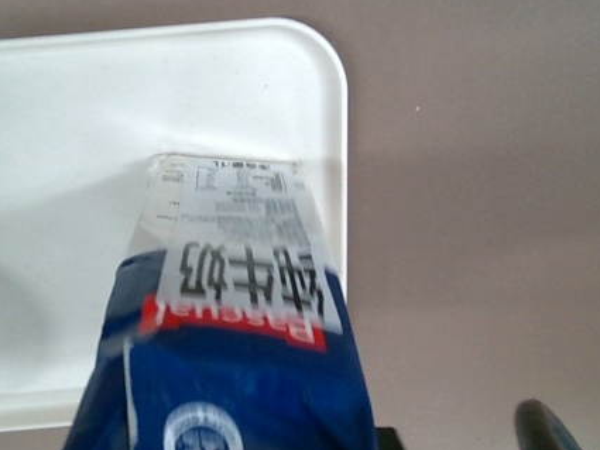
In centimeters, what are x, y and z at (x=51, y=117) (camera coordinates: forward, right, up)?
(25.3, -11.7, 5.1)

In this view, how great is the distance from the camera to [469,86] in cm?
27.3

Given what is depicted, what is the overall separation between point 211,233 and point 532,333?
10.01 inches

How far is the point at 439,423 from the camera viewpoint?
37.4cm

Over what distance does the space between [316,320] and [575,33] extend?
21.6cm

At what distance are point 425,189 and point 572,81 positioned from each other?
8.8cm

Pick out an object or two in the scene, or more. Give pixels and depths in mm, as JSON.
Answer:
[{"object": "milk", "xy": [229, 387], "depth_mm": 108}]

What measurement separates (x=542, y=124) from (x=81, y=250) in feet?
0.815

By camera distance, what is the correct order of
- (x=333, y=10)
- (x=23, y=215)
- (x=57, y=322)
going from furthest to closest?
(x=57, y=322) → (x=23, y=215) → (x=333, y=10)

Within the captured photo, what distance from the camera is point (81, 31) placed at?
24.1cm

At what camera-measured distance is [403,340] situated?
338 millimetres

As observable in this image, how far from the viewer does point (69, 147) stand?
260 mm

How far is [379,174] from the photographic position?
288 millimetres

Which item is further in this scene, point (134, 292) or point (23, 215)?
point (23, 215)

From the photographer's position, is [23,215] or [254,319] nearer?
[254,319]

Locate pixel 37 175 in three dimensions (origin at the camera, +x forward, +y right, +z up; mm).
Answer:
(264, -130, 24)

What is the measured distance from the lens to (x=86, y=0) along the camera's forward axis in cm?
23.6

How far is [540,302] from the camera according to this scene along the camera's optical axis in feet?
1.105
